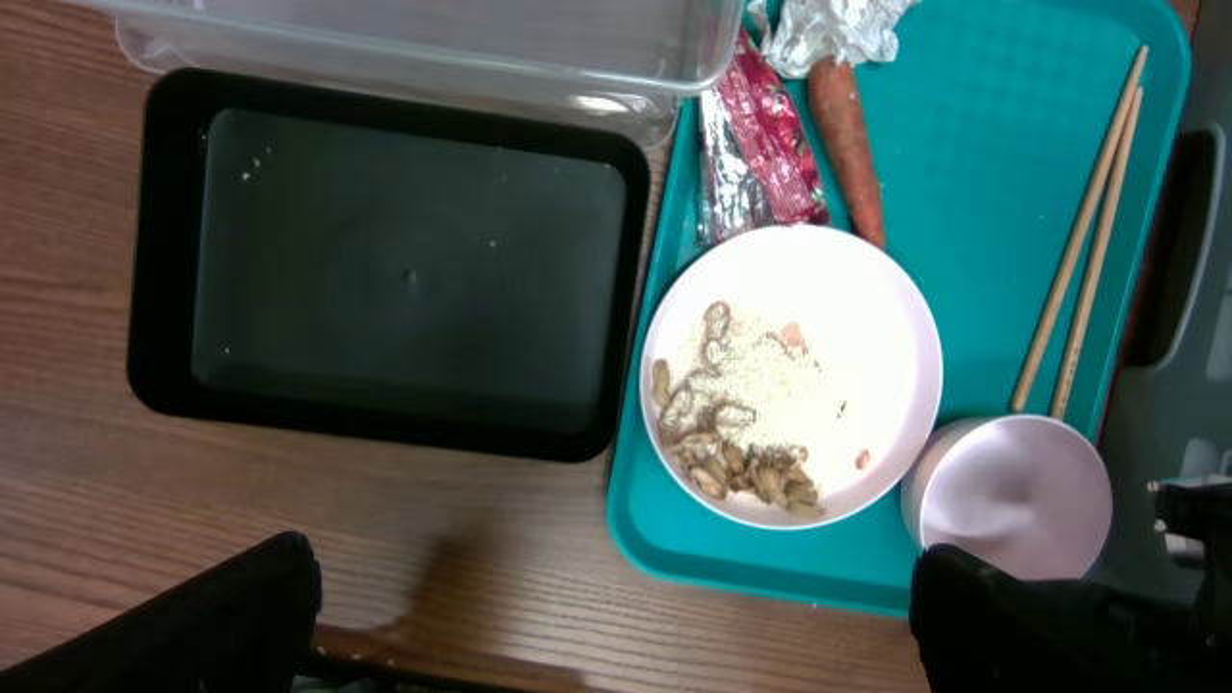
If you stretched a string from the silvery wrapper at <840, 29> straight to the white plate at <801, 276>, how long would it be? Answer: 5.5 in
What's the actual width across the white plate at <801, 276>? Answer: 7.3 in
